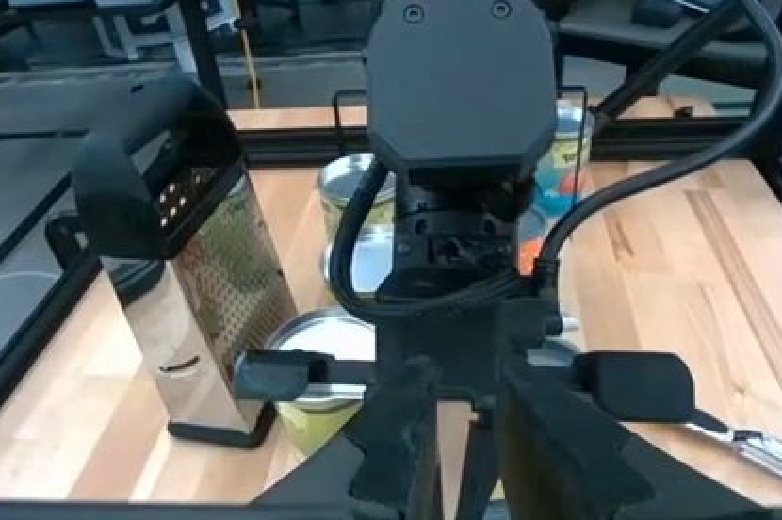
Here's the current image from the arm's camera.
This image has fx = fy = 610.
From the camera's view, if a tape measure were pulled out from the steel box grater to reach the gripper, which way would it extend, right or left?
(A) right
(B) left

A

In a sideways sweep starting at the far right edge of the camera view, does the gripper line up with the steel box grater after or before its current spot?
(A) before
(B) after

B

